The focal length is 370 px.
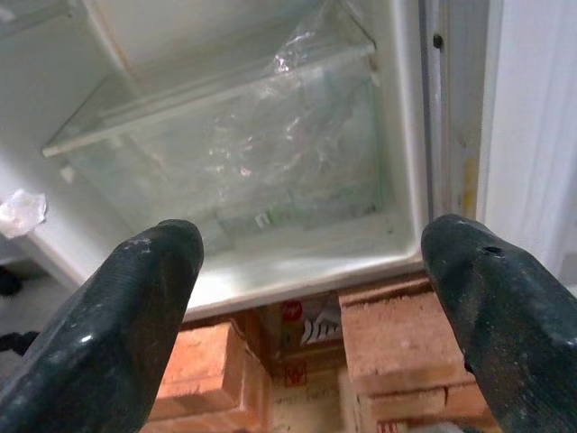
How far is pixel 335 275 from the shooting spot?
464 mm

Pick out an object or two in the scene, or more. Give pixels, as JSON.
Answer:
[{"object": "clear crisper drawer", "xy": [242, 152]}]

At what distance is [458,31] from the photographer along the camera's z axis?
23.1 centimetres

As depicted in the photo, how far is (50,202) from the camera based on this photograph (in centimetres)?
41.7

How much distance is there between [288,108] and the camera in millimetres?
407

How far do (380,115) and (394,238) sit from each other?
0.525 ft

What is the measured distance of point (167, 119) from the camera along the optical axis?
0.412 metres

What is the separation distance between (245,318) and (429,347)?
0.289 metres

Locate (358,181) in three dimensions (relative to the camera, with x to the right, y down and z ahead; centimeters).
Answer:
(8.9, -4.6, 48.3)

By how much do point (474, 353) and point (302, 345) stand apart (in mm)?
640

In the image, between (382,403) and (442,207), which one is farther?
(382,403)

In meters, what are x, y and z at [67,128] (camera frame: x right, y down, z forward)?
(-0.287, -0.113, 0.467)

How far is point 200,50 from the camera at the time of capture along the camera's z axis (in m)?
0.601

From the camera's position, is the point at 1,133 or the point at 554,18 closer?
the point at 554,18

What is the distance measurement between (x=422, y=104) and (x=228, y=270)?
0.342 metres

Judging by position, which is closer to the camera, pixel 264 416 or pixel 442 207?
pixel 442 207

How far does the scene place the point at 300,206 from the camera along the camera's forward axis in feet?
1.661

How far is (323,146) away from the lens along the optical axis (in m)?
0.443
